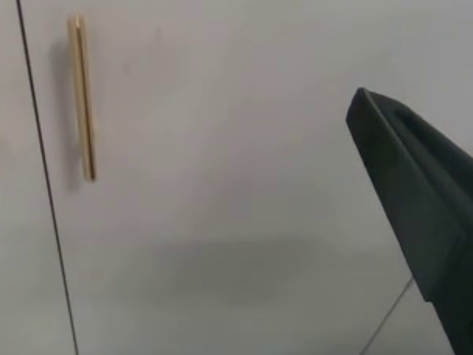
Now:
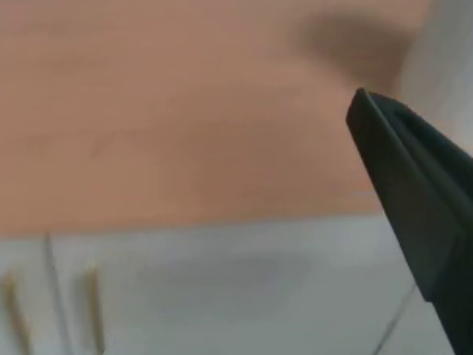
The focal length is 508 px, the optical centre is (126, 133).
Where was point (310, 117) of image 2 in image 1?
out of view
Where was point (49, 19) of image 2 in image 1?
out of view
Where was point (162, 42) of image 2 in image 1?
out of view
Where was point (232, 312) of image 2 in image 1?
[277, 130]
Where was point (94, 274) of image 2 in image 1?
[81, 18]
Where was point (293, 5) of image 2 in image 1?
out of view
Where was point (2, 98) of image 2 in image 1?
out of view
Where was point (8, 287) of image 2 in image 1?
out of view
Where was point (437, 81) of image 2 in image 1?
out of view
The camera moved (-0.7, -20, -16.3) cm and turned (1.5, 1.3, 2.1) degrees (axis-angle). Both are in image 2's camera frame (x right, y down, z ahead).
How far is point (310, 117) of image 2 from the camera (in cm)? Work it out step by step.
Same point in image 1: out of view, so can't triangulate
Estimated depth ≈ 54.1 cm
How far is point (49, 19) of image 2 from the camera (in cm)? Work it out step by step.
Same point in image 1: out of view, so can't triangulate
Estimated depth ≈ 73.1 cm
